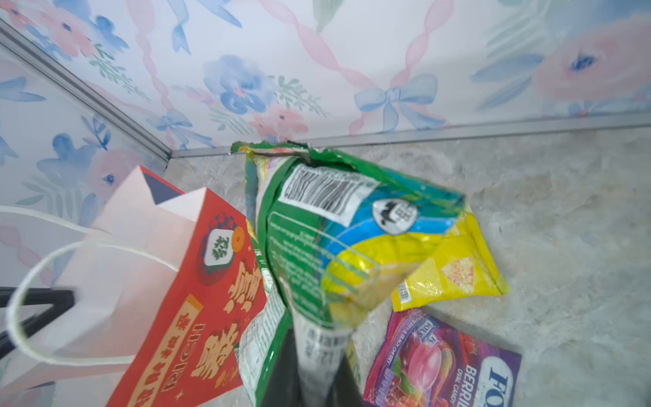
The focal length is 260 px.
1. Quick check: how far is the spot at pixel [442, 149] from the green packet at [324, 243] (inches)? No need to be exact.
18
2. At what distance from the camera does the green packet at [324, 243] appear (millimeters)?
74
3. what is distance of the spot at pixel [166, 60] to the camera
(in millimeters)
481
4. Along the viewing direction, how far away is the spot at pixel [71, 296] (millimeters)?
240
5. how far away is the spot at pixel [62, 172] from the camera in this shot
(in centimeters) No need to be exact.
56
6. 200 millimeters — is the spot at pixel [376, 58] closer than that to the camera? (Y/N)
N.
